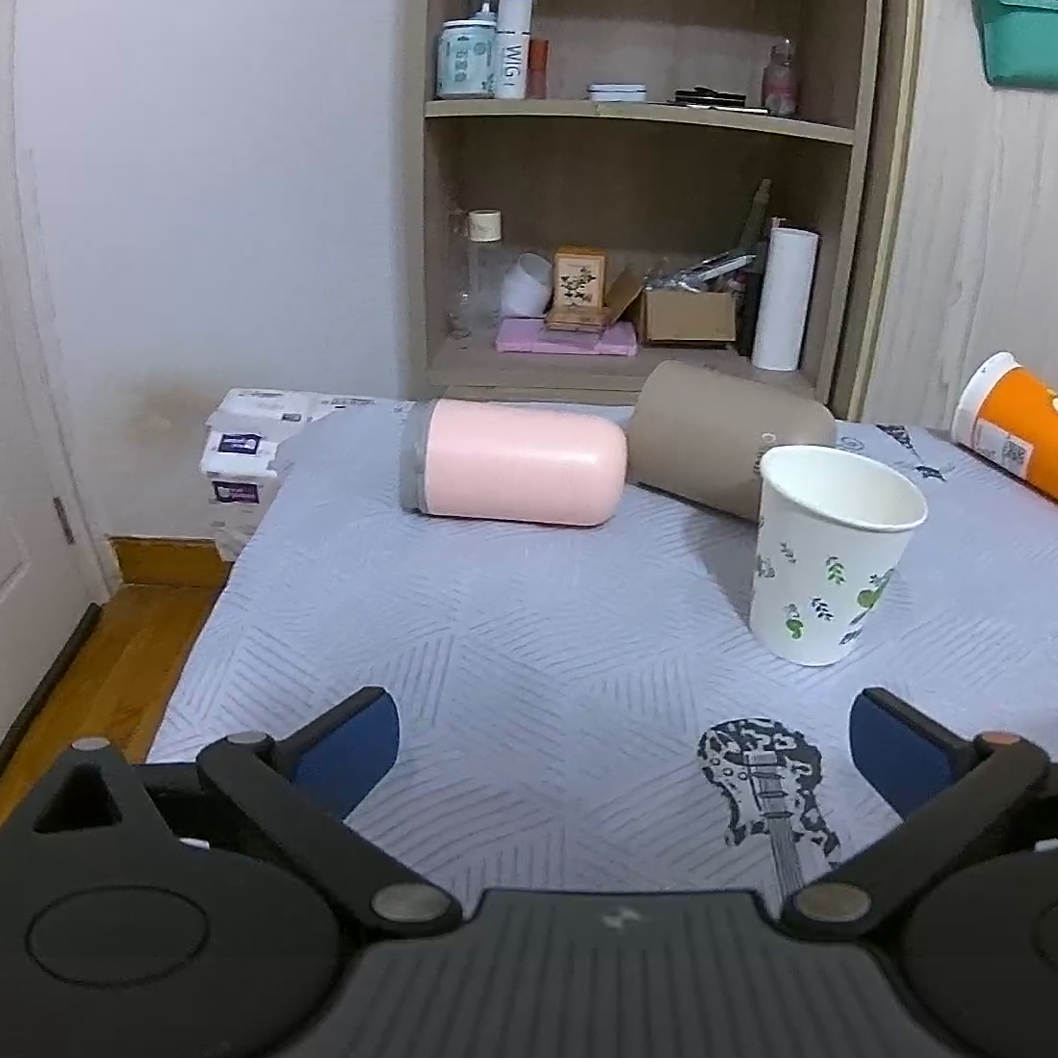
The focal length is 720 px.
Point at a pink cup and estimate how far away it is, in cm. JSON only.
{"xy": [517, 463], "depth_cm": 36.1}
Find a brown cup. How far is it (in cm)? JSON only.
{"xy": [724, 439], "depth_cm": 38.3}
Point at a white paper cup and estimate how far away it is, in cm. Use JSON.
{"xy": [830, 554], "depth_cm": 27.4}
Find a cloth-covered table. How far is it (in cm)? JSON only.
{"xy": [512, 627], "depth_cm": 31.5}
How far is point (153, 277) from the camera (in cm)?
101.5
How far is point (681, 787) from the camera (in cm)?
24.8
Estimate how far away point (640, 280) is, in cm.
95.4
